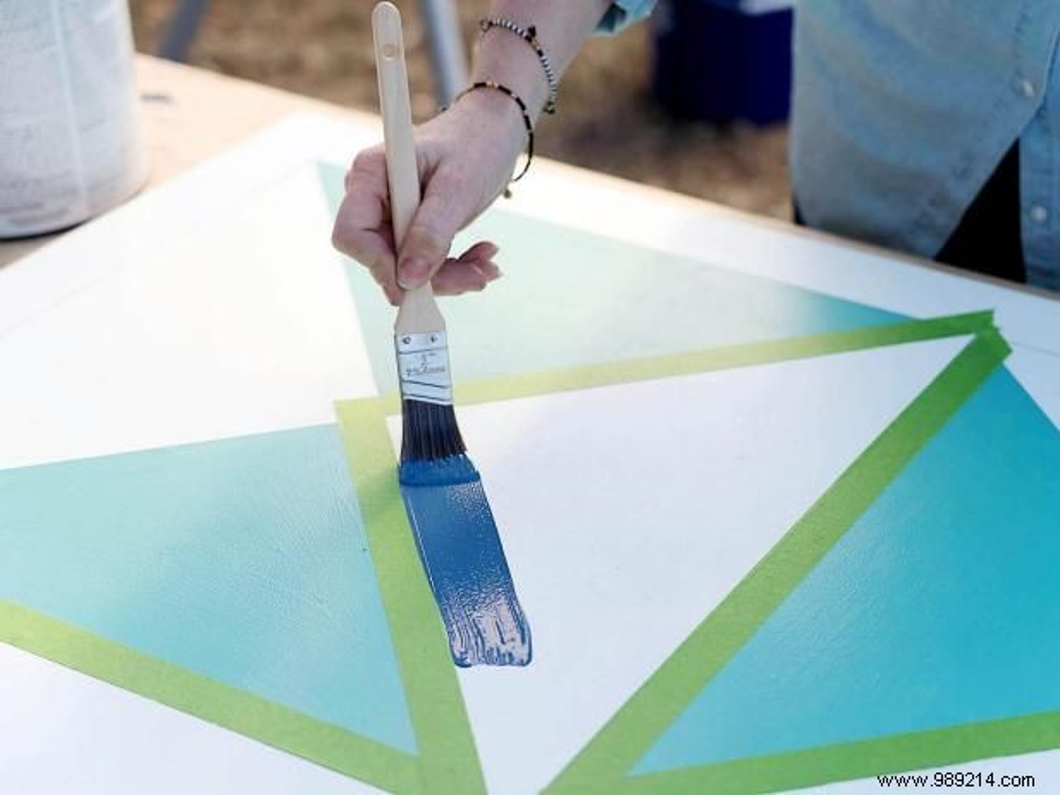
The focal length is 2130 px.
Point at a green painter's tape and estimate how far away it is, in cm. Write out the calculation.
Pixel: (714, 358)
Endpoints: (384, 405), (988, 322)
Apparent span = sqrt((988 - 384)^2 + (405 - 322)^2) = 610 px
Real span ≈ 35.1 cm
Depth = focal length * real span / apparent span = 2130 * 35.1 / 610 = 122.6 cm
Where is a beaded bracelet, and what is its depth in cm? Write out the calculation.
Pixel: (522, 109)
Endpoints: (489, 81), (529, 169)
Apparent span = sqrt((529 - 489)^2 + (169 - 81)^2) = 97 px
Real span ≈ 5.6 cm
Depth = focal length * real span / apparent span = 2130 * 5.6 / 97 = 123.0 cm
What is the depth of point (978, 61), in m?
1.28
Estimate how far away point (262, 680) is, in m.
1.03
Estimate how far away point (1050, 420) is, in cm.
118.1
